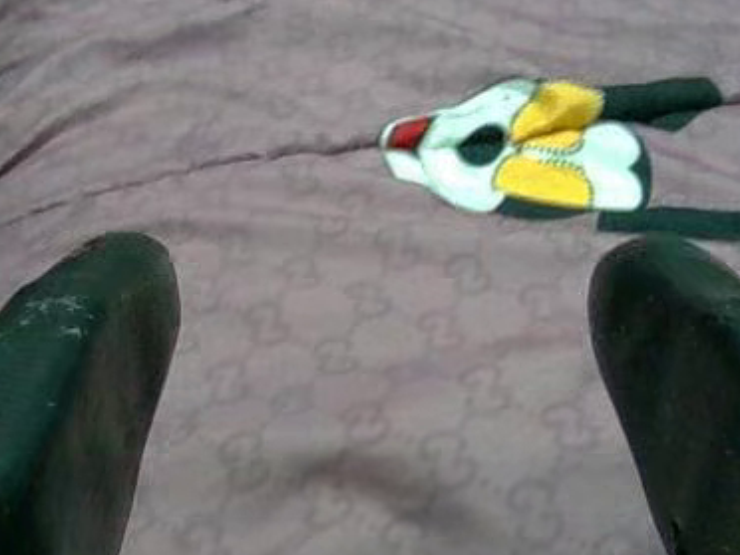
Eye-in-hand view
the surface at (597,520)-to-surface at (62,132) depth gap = 13.0 centimeters
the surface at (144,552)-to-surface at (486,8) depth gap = 18.6 centimeters
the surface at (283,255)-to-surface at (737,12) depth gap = 11.8 centimeters
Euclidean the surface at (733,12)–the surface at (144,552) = 35.6 centimeters
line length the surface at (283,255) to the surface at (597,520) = 12.6 centimeters
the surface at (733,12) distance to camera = 39.1 centimeters
